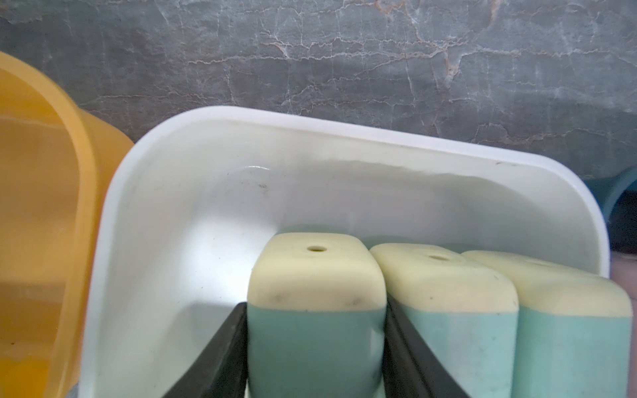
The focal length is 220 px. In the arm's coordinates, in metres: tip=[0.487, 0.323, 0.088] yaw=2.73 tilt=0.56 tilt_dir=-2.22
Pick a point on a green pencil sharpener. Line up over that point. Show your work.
Green pencil sharpener: pixel (315, 328)
Going straight down, the gripper lands at: (315, 319)
Gap right in the image ≈ -0.002 m
Gap up in the image ≈ 0.005 m, after correcting for the viewing angle (in raw pixels, the point is below the landing spot)
Image right, in the arm's axes = (cos(yaw), sin(yaw)) = (cos(2.73), sin(2.73)) = (-0.916, 0.400)
Image up, in the arm's axes = (-sin(yaw), cos(yaw)) = (-0.400, -0.916)
Move = gap right × image right + gap up × image up = -0.002 × (-0.916, 0.400) + 0.005 × (-0.400, -0.916) = (0.000, -0.005) m
New position = tip + move = (0.487, 0.323) + (0.000, -0.005) = (0.487, 0.318) m
Distance to move = √(0.000² + (-0.005)²) = 0.005 m
Lined up before the move (within 0.02 m)? 0.005 < 0.02, so yes
